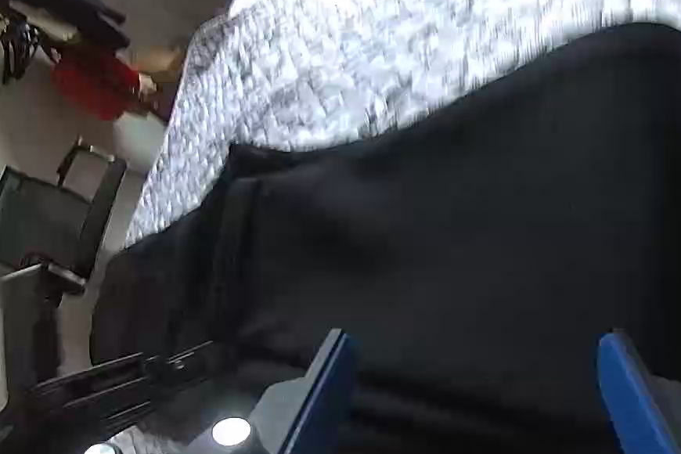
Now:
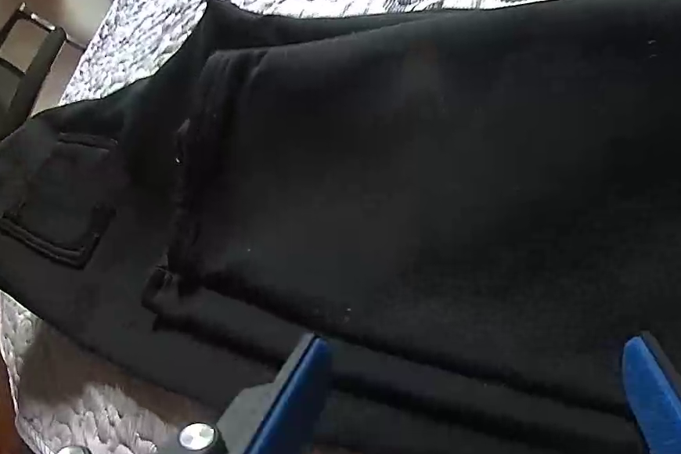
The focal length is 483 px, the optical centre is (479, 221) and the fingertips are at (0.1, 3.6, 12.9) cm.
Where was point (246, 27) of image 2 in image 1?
[263, 159]
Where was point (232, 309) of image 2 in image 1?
[268, 368]
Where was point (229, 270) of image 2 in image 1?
[260, 333]
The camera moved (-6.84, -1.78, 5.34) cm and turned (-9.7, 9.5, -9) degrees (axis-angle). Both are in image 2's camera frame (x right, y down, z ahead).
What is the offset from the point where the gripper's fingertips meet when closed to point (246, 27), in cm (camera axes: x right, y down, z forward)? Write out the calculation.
Same point in image 1: (263, 159)
Lens distortion: too large to triangulate
Estimated depth ≈ 22.6 cm
Right of the camera ≈ -12.7 cm
Down from the camera ≈ -10.6 cm
Offset = (right, down, depth) − fingertips = (-12.7, -10.6, 22.6) − (0.1, 3.6, 12.9) = (-12.8, -14.2, 9.7) cm
Between the fingers? no
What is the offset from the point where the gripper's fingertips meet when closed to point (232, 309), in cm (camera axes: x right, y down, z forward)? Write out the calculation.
Same point in image 1: (268, 368)
Lens distortion: too large to triangulate
Estimated depth ≈ 18.9 cm
Right of the camera ≈ -10.8 cm
Down from the camera ≈ 3.9 cm
Offset = (right, down, depth) − fingertips = (-10.8, 3.9, 18.9) − (0.1, 3.6, 12.9) = (-10.9, 0.3, 6.0) cm
Between the fingers? no
